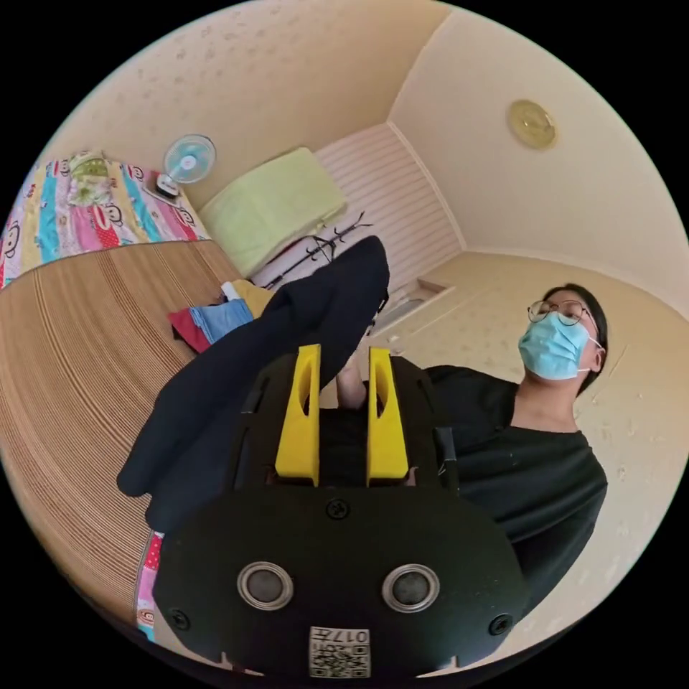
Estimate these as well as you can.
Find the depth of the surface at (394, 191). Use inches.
79.7 inches.
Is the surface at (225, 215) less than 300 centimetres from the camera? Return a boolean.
True
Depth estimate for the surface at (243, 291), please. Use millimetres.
896 millimetres.
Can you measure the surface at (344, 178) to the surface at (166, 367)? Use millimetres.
2566 millimetres.
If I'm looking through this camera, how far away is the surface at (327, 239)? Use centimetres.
222.9 centimetres.
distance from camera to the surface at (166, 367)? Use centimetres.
52.5 centimetres.
